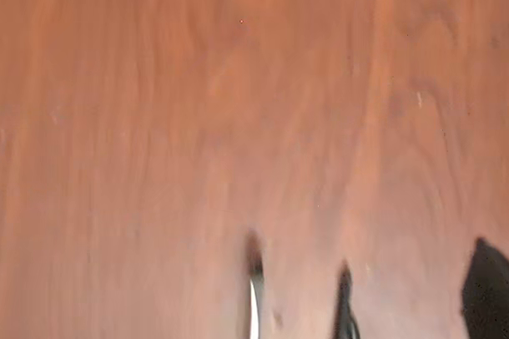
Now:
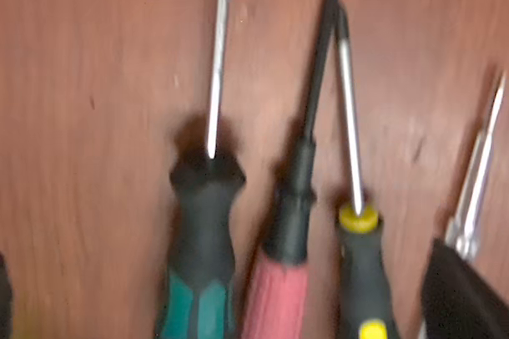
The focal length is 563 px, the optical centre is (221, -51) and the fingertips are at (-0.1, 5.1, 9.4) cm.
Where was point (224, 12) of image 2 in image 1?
[256, 326]
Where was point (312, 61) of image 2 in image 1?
out of view
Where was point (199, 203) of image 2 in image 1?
out of view
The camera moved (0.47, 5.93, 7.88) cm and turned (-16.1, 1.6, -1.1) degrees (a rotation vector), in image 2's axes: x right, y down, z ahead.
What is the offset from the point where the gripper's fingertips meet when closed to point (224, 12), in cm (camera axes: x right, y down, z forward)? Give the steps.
In image 1: (256, 326)
Lens distortion: small, but non-square pixels can throw off triangulation
Depth by eye ≈ 20.2 cm
Right of the camera ≈ 0.1 cm
Down from the camera ≈ 2.1 cm
Offset = (right, down, depth) − fingertips = (0.1, 2.1, 20.2) − (-0.1, 5.1, 9.4) = (0.2, -3.0, 10.8) cm
Is that point where the fingertips would close? no
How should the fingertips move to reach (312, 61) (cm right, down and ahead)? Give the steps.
In image 1: out of view, so can't triangulate
Depth by eye ≈ 21.3 cm
Right of the camera ≈ 3.4 cm
Down from the camera ≈ 4.0 cm
Offset = (right, down, depth) − fingertips = (3.4, 4.0, 21.3) − (-0.1, 5.1, 9.4) = (3.5, -1.1, 11.9) cm
Is that point where the fingertips would close? no
